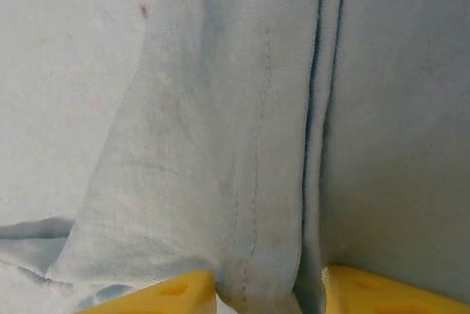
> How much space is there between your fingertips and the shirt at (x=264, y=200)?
roughly 0.02 m
